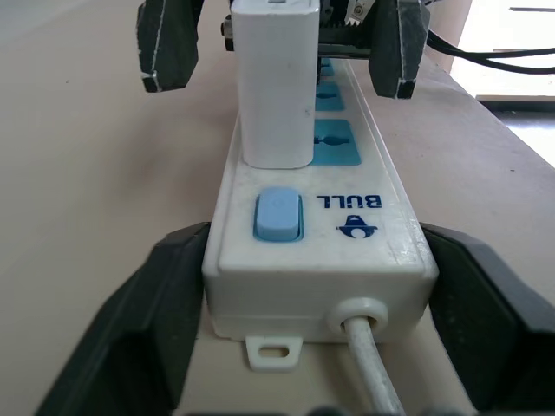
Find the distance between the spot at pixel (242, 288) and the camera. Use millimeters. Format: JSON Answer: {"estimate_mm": 87}
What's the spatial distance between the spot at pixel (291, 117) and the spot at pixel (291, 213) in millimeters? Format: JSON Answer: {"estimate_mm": 31}
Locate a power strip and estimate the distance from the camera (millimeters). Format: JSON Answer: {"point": [382, 230], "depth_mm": 93}
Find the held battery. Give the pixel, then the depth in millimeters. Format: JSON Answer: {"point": null, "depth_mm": null}
